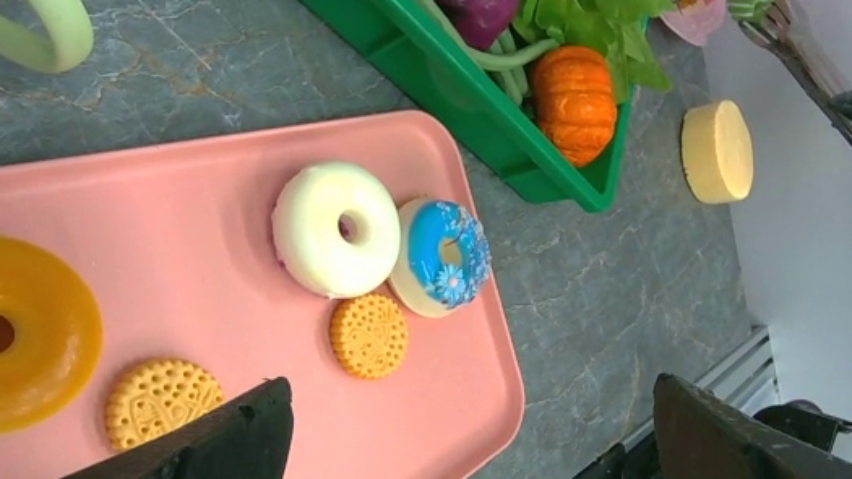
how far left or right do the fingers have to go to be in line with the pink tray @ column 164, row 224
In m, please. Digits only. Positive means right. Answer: -0.136
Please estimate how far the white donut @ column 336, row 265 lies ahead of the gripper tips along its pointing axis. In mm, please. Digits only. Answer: 133
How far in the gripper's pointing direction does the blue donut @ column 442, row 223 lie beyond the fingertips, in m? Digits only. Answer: 0.188
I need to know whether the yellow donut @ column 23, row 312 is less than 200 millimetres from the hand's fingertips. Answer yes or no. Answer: Yes
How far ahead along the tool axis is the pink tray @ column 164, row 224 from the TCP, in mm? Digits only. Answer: 127
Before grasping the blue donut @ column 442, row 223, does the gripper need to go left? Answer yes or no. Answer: Yes
